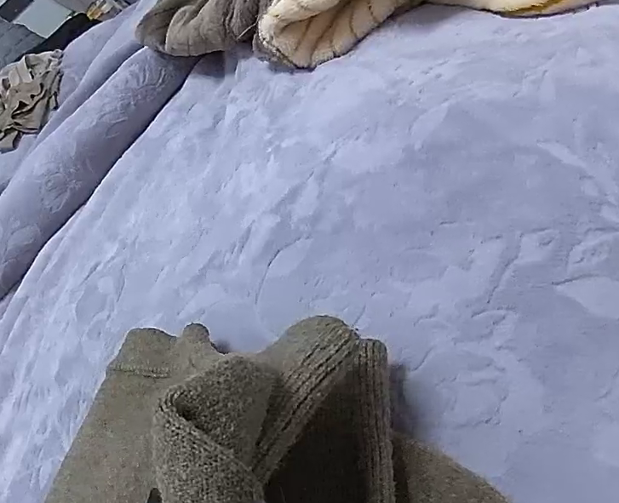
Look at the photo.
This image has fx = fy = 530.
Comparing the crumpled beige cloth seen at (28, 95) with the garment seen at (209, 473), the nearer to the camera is the garment.
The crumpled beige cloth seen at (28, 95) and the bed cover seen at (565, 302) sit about 123 centimeters from each other.
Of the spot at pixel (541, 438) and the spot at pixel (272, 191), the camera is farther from the spot at pixel (272, 191).
